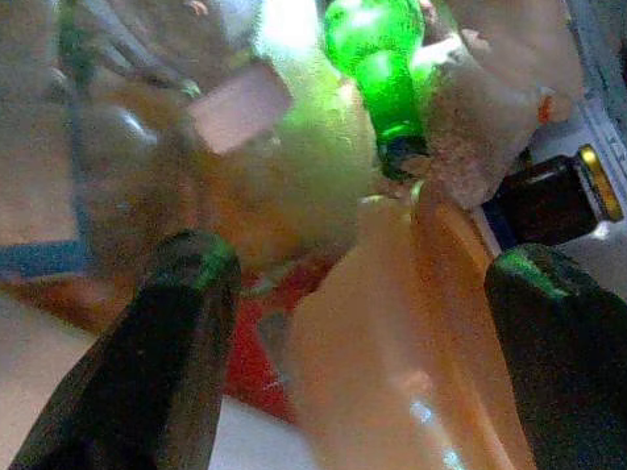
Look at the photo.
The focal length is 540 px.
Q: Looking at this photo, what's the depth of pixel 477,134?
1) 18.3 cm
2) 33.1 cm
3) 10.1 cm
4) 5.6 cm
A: 2
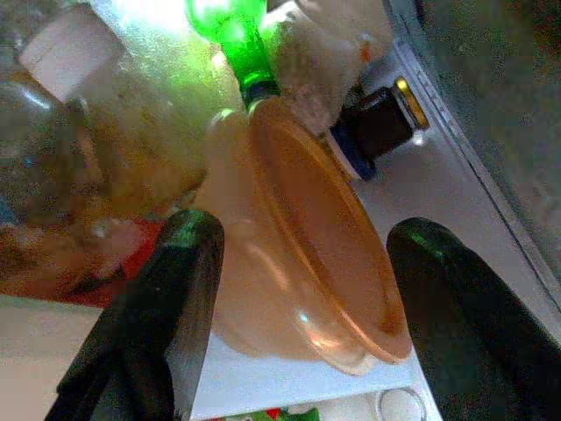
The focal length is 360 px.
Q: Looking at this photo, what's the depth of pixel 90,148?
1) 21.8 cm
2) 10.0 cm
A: 1
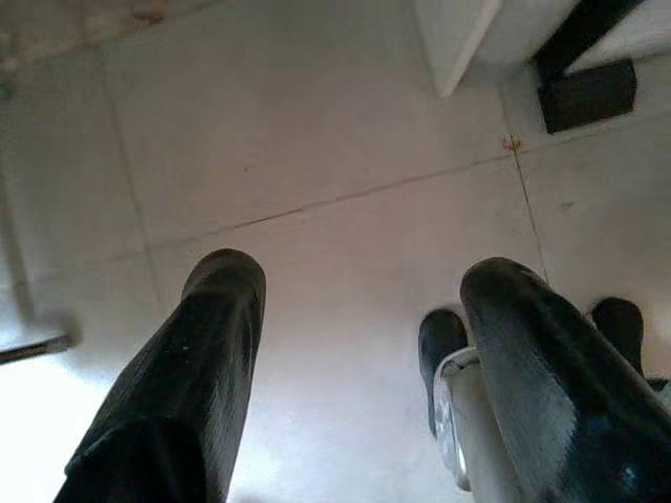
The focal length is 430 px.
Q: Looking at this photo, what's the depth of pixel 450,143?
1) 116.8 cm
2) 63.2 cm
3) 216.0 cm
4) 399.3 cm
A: 2
